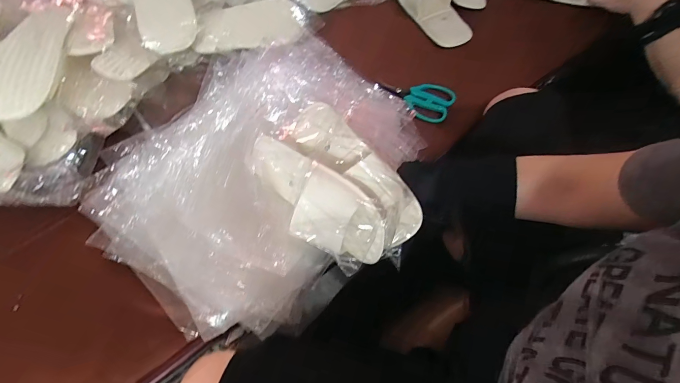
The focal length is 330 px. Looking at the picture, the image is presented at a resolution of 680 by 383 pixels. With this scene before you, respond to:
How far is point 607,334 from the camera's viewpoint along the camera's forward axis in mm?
243

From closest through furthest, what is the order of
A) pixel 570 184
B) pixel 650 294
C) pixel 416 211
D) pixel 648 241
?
pixel 650 294, pixel 648 241, pixel 570 184, pixel 416 211

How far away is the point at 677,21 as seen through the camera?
0.63 metres

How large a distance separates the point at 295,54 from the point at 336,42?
0.711ft

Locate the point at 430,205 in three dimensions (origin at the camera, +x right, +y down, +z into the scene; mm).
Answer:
(136, 21, 490)

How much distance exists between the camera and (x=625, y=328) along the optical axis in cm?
24.0

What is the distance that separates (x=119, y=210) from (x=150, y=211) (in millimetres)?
44

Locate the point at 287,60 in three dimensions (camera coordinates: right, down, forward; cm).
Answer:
(-9.0, -22.3, 55.9)

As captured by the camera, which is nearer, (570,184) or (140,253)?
(570,184)

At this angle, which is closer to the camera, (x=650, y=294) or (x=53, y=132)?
(x=650, y=294)

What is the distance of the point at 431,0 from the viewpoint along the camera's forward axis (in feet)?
2.48

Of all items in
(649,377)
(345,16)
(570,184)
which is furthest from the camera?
(345,16)

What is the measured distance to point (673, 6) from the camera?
2.045 feet

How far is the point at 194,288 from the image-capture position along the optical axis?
45.2 centimetres

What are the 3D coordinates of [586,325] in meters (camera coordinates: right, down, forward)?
(0.200, 0.109, 0.266)

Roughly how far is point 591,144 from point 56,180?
3.474 feet

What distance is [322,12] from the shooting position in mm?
732

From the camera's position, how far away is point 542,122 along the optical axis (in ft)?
2.52

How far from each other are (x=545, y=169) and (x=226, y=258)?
0.44m

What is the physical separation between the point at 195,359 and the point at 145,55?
20.50 inches

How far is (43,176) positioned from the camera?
0.51 metres

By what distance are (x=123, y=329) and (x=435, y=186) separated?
0.47 m

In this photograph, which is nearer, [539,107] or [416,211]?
[416,211]
